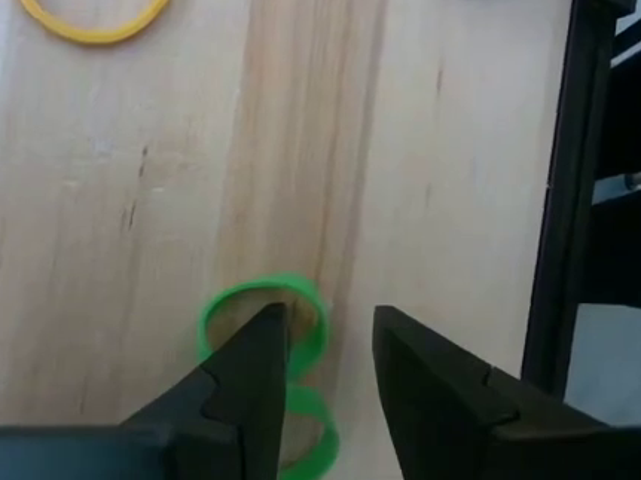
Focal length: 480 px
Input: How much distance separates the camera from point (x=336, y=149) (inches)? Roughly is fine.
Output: About 4 in.
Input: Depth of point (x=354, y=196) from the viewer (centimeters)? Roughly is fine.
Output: Approximately 11 cm.
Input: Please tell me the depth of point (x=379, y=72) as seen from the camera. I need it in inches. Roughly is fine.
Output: 4 in or so.
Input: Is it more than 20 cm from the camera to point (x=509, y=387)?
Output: No.
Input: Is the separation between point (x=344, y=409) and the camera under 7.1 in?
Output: Yes.
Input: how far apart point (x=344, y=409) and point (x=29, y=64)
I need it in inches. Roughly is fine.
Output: My estimate is 4 in.
